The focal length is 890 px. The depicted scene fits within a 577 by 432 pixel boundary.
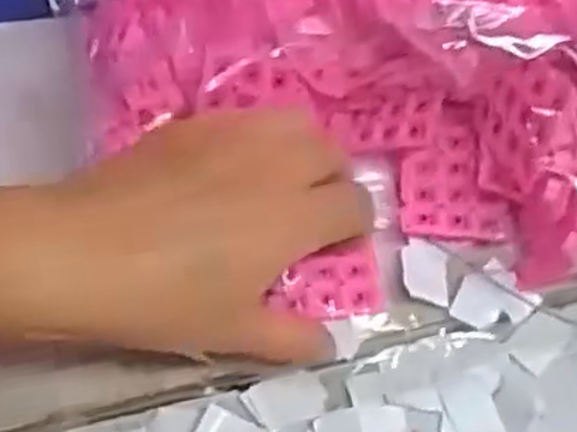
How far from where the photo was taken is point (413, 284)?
39.5 cm

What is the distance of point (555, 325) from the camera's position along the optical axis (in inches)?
15.94

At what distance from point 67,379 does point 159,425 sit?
0.044 metres

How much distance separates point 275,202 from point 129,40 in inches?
4.24

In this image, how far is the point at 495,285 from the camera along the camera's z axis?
39.9 centimetres

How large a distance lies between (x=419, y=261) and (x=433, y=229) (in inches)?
0.64

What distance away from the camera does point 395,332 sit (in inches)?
15.53

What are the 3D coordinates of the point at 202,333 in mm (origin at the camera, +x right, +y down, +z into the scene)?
(-32, 45, 334)

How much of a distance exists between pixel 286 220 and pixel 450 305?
10.3 centimetres

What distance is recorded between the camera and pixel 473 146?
1.381 feet

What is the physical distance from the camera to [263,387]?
1.289 ft

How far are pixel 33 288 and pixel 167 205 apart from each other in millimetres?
55

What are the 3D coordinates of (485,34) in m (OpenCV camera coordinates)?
(0.077, -0.071, 0.351)

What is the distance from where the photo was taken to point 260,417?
1.268ft

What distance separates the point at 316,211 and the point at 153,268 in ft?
0.225

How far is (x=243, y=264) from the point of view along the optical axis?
328 mm

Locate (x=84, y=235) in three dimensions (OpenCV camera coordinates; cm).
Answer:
(-7.1, 0.7, 31.0)

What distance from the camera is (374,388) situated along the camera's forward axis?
389mm
